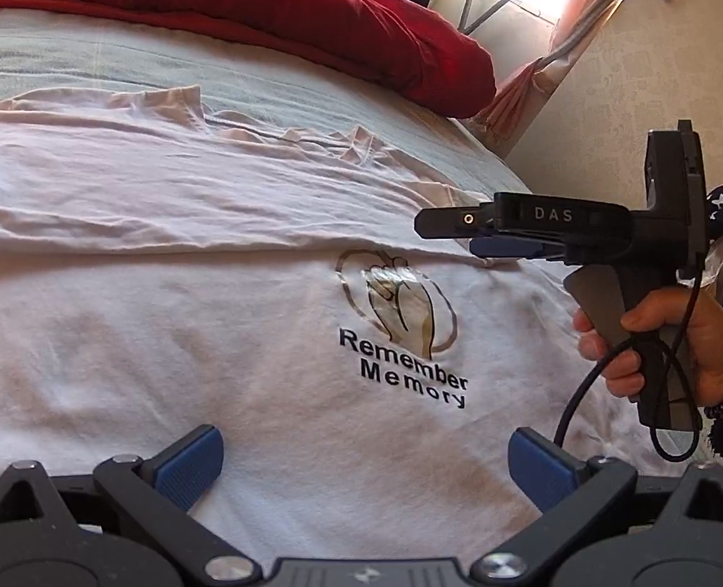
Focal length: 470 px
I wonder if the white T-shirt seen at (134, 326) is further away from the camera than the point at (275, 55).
No.
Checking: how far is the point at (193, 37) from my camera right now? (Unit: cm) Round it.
52 centimeters.
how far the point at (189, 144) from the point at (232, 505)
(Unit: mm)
243 millimeters.
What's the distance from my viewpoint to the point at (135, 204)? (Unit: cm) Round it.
21 centimeters.
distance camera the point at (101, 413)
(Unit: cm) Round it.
13 centimeters.
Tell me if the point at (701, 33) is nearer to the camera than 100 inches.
Yes.
